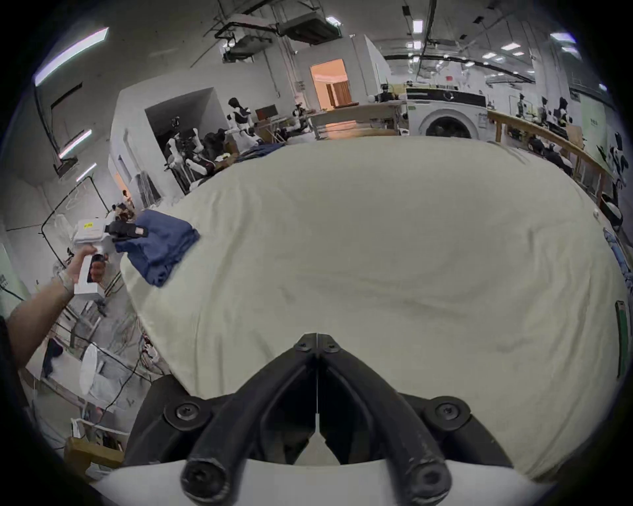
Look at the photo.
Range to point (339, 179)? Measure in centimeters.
43.2

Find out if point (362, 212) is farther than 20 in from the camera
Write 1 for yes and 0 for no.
0

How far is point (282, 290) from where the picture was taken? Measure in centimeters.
22.9

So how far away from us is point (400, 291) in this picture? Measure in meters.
0.186

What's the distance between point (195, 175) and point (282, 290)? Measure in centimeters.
332.6

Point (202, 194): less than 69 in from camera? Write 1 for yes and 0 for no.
1

